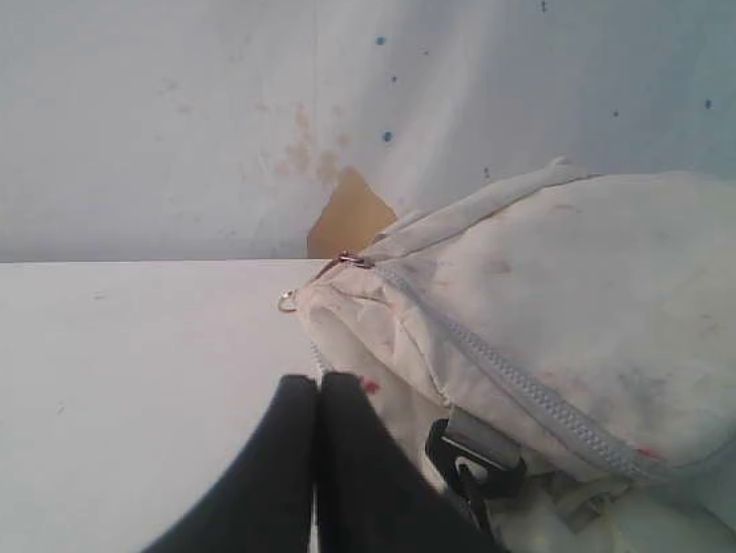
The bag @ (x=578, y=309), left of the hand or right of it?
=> right
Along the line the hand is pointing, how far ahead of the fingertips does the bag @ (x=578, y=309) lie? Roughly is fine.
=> 10 inches
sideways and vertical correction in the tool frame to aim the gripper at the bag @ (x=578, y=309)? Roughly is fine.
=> right by 6 inches, then down by 4 inches
